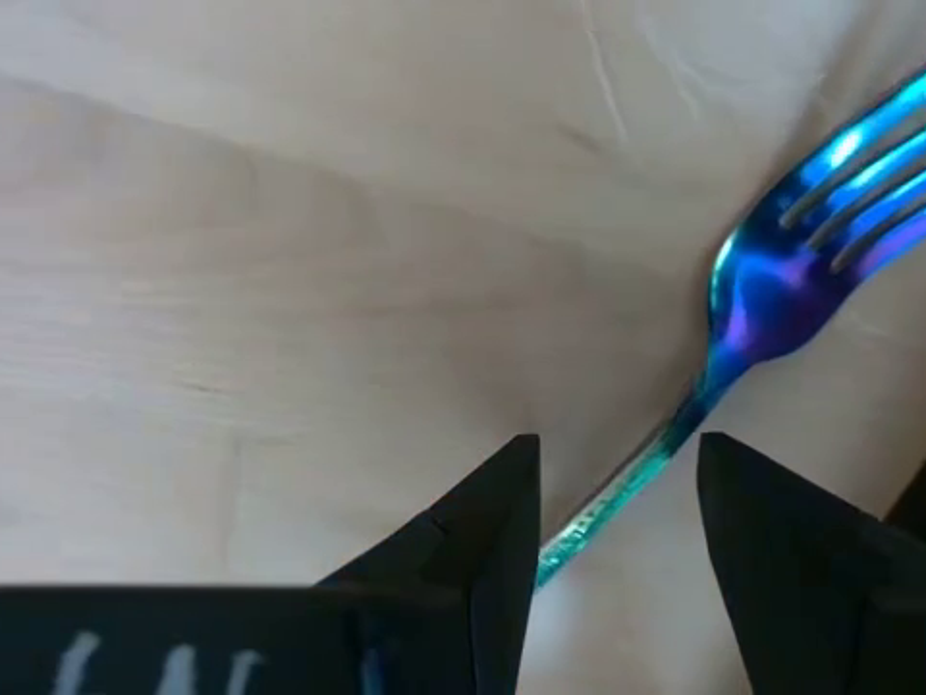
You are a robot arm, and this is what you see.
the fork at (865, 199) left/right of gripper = Right
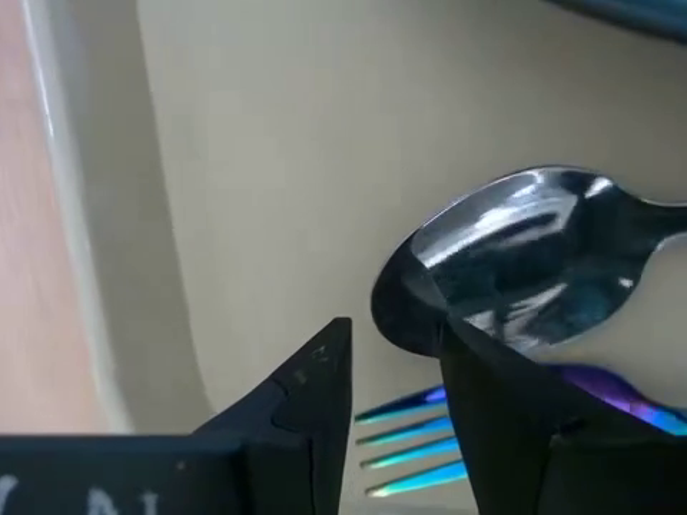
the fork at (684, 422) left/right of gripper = Right
